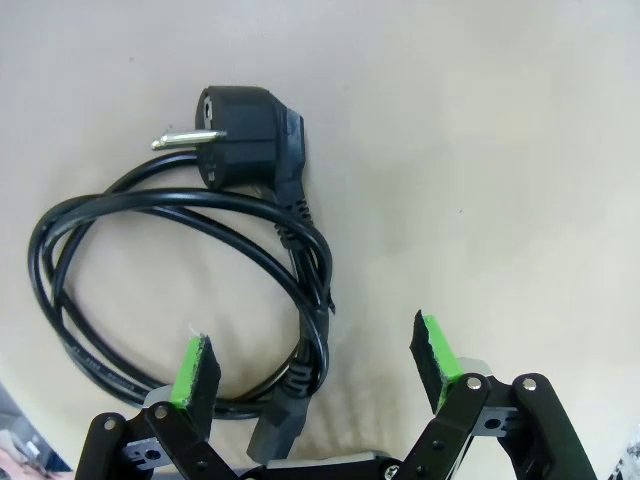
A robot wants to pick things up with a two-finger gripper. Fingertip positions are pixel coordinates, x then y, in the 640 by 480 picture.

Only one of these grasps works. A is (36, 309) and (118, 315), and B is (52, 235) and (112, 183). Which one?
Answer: A

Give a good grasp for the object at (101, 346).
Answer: [[46, 183], [117, 239]]

